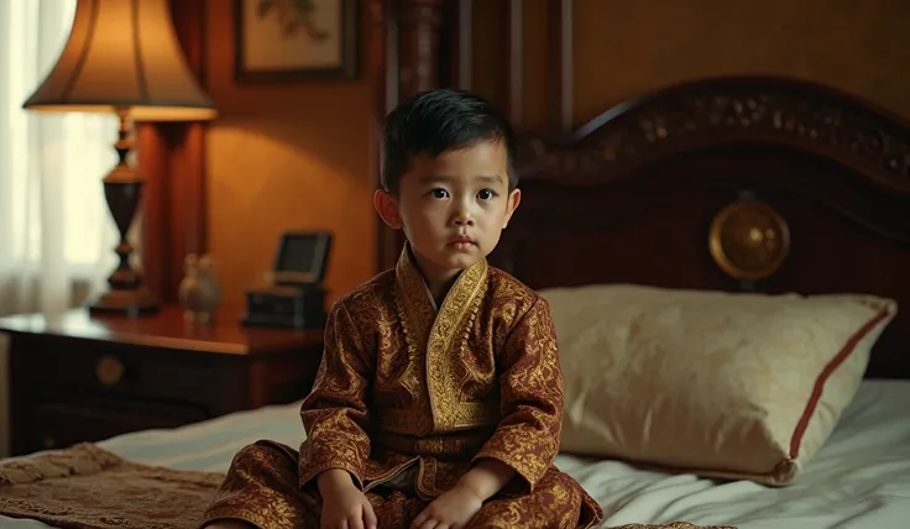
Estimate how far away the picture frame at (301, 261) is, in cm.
288.1
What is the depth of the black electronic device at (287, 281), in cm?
283.6
